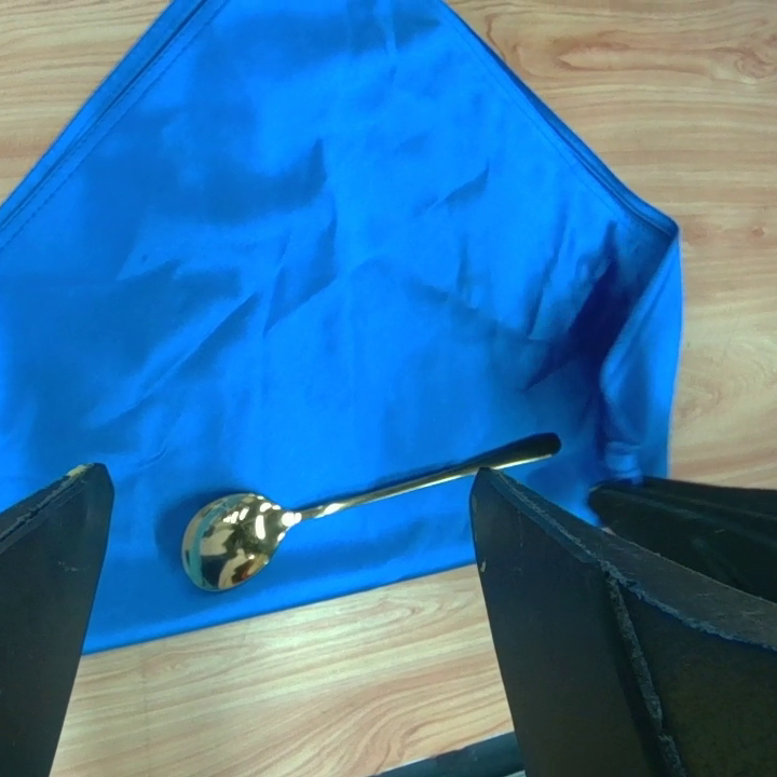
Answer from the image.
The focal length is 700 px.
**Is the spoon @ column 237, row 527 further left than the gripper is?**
Yes.

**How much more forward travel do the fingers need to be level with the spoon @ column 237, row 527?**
7.7cm along the approach axis.

